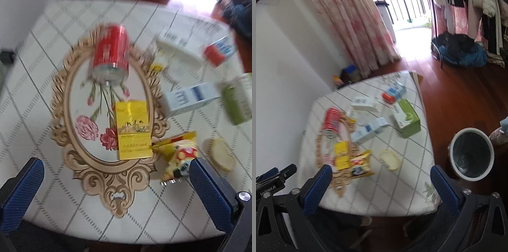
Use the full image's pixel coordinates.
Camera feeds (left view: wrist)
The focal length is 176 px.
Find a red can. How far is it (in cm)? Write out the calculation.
Pixel: (111, 52)
Edge pixels: (94, 51), (128, 58)
Size in the image = √((128 − 94)² + (58 − 51)²) = 35 px
True size ≈ 6.0 cm
Depth = focal length × true size / size in the image = 176 × 6.0 / 35 = 30.2 cm
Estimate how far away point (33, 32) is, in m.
0.374
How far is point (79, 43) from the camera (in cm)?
36.2
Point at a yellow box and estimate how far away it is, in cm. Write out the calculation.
Pixel: (133, 129)
Edge pixels: (129, 100), (136, 158)
Size in the image = √((136 − 129)² + (158 − 100)²) = 58 px
True size ≈ 10.0 cm
Depth = focal length × true size / size in the image = 176 × 10.0 / 58 = 30.3 cm
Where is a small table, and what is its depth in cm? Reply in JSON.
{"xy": [45, 73], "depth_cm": 33.2}
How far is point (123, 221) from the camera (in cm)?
23.9
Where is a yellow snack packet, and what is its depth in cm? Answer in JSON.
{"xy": [177, 153], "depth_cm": 23.8}
